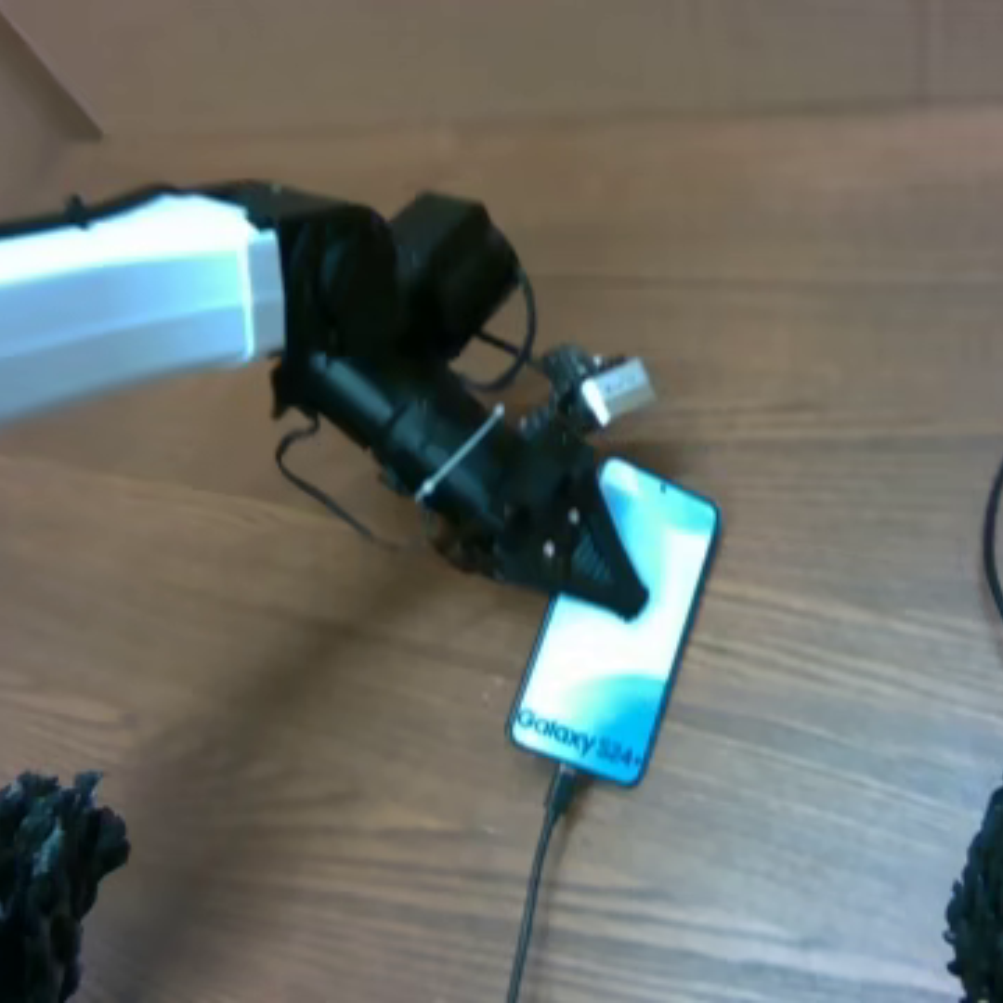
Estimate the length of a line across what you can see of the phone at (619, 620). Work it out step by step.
Actual size: about 16.1 cm
Endpoints: (571, 765), (665, 482)
Apparent size = sqrt((665 - 571)^2 + (765 - 482)^2) = 298 px
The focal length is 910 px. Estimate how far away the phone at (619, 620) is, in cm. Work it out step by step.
Distance = focal length * actual size / apparent size = 910 * 16.1 / 298 = 49.2 cm
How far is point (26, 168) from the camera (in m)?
0.963
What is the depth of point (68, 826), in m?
0.088
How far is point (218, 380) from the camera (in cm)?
71.4
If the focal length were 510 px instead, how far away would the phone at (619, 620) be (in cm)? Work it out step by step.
Distance = focal length * actual size / apparent size = 510 * 16.1 / 298 = 27.6 cm
